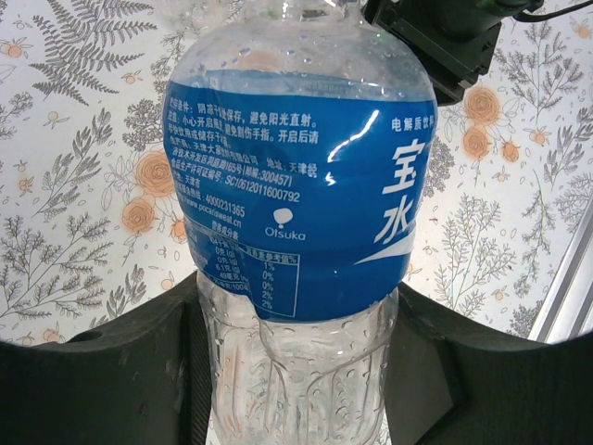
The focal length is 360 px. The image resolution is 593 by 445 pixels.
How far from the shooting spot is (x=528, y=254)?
0.360 meters

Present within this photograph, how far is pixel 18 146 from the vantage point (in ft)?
1.016

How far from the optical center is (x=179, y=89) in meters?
0.072

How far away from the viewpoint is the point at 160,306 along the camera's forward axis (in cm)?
9.6

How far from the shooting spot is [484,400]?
0.181 ft

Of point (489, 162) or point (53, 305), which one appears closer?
point (53, 305)

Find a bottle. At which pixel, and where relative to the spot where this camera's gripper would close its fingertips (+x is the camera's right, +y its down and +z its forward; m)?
(296, 184), offset (-0.001, -0.026, -0.085)

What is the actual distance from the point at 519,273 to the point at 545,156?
0.127 metres

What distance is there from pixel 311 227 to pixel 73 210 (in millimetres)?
309

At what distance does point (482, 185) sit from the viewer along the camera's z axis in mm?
361

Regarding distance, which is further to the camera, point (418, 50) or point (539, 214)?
point (539, 214)

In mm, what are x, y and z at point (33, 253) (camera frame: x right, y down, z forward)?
(-218, 25, 302)

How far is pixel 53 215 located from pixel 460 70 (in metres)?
0.342

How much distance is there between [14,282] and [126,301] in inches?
3.60

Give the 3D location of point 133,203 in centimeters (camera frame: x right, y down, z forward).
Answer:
(-13.9, -1.7, 31.7)

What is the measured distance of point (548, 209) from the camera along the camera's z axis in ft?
1.208

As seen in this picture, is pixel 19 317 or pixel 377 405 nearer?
pixel 377 405

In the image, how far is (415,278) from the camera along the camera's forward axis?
342 millimetres
